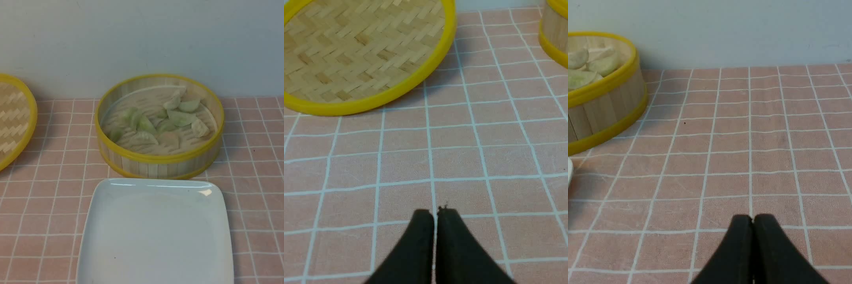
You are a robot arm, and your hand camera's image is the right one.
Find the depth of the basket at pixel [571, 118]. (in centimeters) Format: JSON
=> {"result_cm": 42.4}
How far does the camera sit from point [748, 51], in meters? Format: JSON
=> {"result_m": 0.597}
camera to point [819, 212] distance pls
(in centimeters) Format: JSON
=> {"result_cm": 31.9}
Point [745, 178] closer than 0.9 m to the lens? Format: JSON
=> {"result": true}
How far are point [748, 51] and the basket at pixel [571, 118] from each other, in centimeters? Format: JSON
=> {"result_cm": 30.6}
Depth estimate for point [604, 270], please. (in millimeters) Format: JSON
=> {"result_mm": 297}
